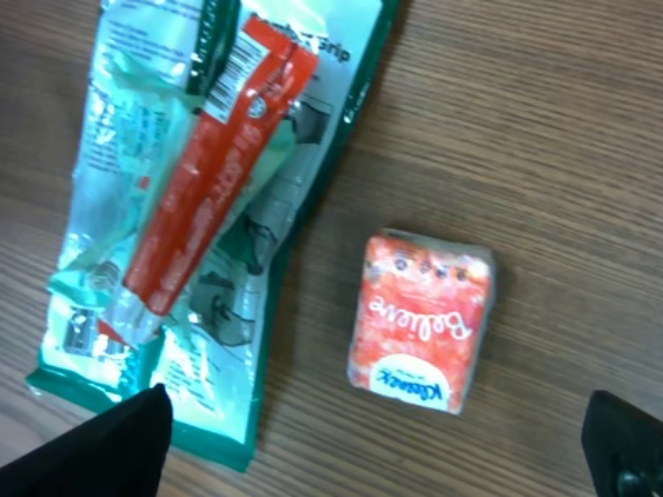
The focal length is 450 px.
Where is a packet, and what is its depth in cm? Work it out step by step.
Pixel: (428, 275)
Opposite edges: (405, 401), (437, 239)
Apparent size = √((437 − 405)² + (401 − 239)²) = 165 px
Actual size ≈ 7.4 cm
Distance = focal length × actual size ÷ apparent size = 450 × 7.4 ÷ 165 = 20.2 cm
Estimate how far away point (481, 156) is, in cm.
19.9
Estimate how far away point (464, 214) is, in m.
0.206
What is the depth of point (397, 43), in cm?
19.8
